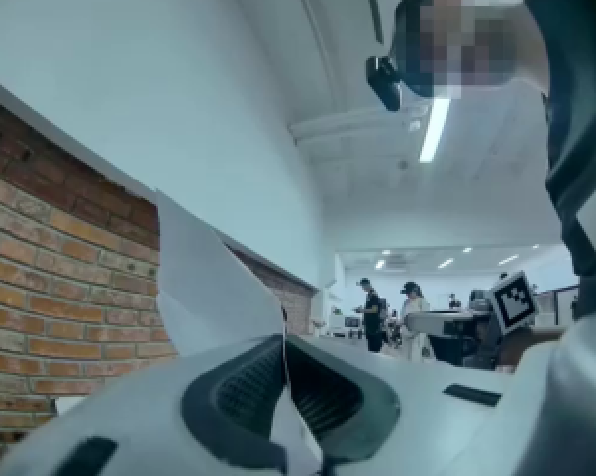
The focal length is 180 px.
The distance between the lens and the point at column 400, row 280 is 4.74 metres.
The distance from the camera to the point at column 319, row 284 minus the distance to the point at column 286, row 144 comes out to 1.19 metres.
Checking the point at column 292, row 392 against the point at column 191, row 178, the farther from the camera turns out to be the point at column 191, row 178.
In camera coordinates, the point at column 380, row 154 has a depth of 2.32 metres.
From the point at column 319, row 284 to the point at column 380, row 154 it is 2.13 metres.
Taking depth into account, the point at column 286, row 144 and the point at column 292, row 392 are 1.83 metres apart.
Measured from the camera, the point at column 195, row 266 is 0.11 metres away.
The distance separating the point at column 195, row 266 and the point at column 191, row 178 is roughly 0.64 metres.
